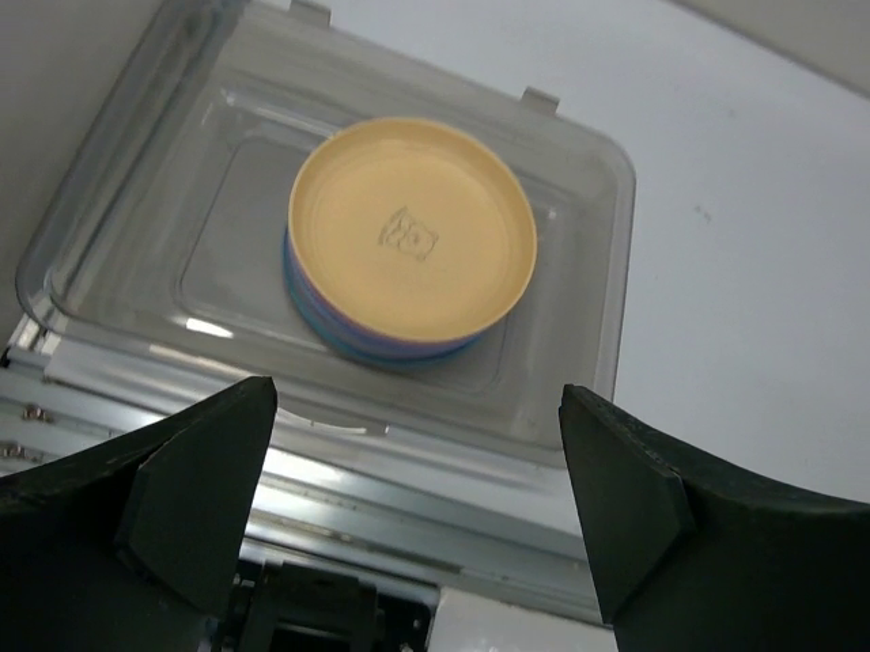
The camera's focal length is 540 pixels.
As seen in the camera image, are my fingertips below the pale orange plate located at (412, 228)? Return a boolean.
True.

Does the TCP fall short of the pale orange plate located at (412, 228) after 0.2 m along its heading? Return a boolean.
true

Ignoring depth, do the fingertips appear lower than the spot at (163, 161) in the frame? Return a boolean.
True.

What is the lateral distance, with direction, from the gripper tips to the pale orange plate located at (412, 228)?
Just about 1.4 cm to the left.

